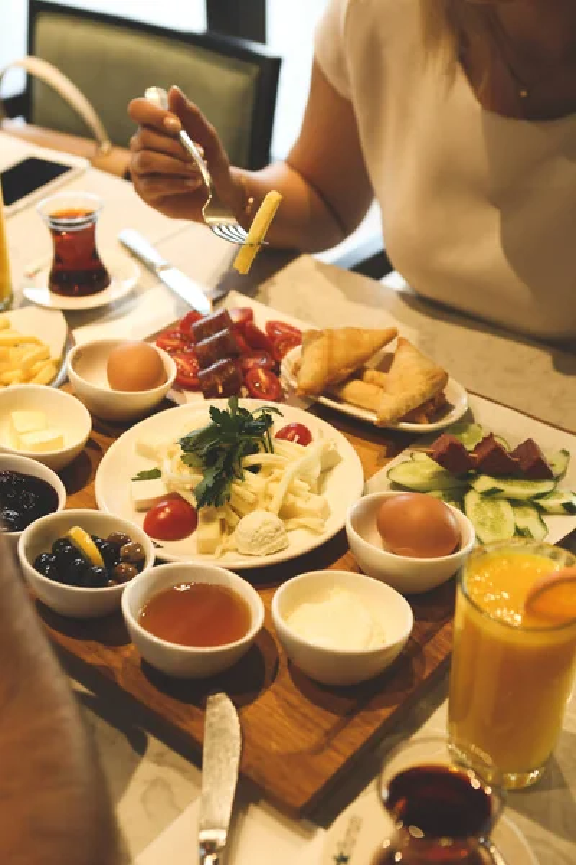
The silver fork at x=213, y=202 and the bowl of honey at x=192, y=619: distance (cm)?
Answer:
I'd say 40.6 cm.
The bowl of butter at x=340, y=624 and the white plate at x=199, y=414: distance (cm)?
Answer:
I'd say 29.3 cm.
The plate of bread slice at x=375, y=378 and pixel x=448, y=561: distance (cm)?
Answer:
I'd say 26.4 cm.
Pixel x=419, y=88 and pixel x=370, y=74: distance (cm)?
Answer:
I'd say 5.7 cm.
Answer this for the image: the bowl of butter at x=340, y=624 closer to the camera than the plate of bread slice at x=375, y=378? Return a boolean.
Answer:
True
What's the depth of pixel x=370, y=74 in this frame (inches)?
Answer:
Roughly 53.8 in.
